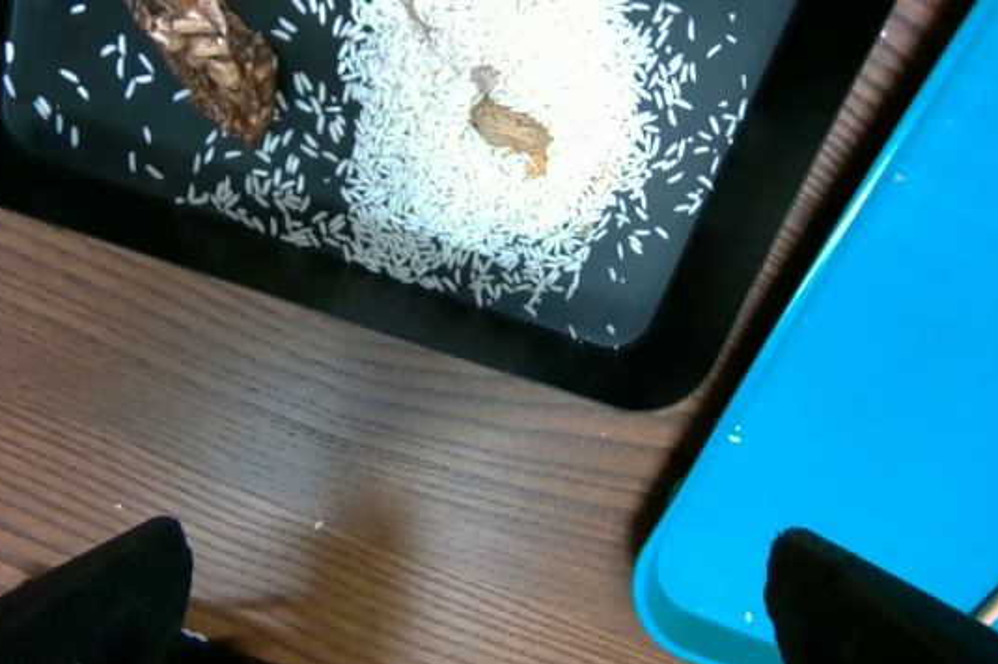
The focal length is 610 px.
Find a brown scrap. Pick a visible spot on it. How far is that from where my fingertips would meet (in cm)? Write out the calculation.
Where the fingertips would meet: at (475, 551), depth: about 9.5 cm
Brown scrap: at (506, 127), depth: about 20.6 cm
Ahead = object depth - fingertip depth = 20.6 - 9.5 = 11.1 cm
Right of the fingertips: about 0.9 cm
Down from the fingertips: about -10.5 cm
Total distance = sqrt(ahead^2 + right^2 + down^2) = sqrt(11.1^2 + 0.9^2 + (-10.5)^2) = 15.3 cm
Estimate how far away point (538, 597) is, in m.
0.282
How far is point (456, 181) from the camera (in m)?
0.217
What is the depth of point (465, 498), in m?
0.264
